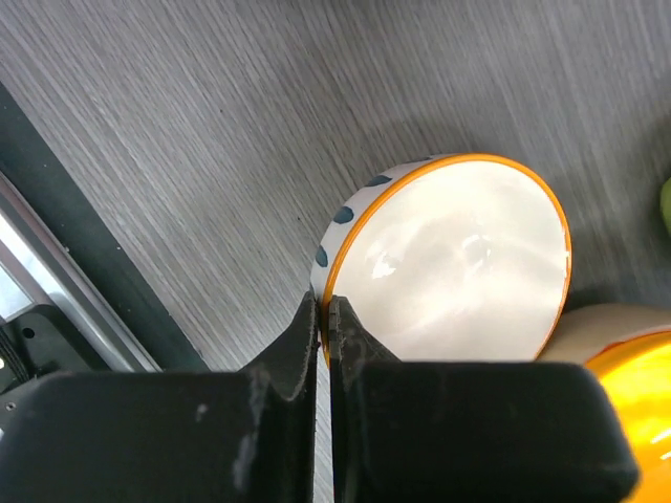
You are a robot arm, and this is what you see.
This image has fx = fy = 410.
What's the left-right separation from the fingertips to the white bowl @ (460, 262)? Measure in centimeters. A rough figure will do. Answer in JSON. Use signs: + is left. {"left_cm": -6}
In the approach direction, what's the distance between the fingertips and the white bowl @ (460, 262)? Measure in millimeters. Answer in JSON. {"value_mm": 38}
